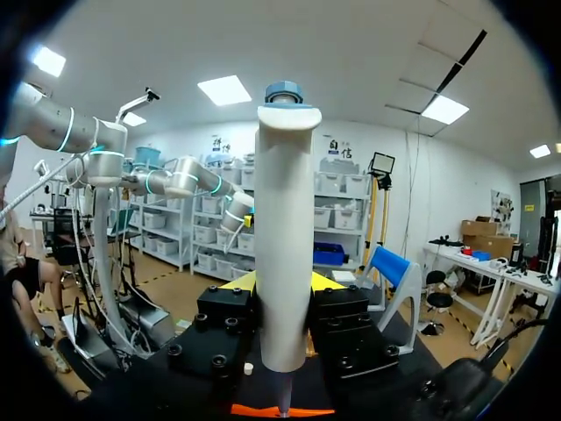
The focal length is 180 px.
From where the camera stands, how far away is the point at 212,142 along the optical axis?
3.050 metres

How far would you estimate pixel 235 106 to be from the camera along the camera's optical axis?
254.2 centimetres

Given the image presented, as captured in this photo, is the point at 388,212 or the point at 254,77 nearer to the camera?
the point at 254,77

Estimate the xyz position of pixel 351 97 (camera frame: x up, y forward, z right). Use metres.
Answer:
(1.400, 2.019, 0.872)

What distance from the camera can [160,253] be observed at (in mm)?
2650

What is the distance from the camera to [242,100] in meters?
2.305

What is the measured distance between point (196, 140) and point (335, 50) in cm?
287.1

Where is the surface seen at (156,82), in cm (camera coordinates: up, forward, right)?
(166.7, 163.5, -173.5)

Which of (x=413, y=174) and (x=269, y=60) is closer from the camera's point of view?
(x=269, y=60)

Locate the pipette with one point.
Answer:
(286,219)

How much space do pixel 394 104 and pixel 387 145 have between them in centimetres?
75.4

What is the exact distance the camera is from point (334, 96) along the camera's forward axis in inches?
81.61

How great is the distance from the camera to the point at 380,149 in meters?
2.537

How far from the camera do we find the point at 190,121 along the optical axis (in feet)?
9.933

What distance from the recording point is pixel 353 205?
1903 millimetres

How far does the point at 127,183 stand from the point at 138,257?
8.993 ft

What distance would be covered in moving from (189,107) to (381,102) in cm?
293.6

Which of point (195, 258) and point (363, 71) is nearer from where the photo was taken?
point (363, 71)
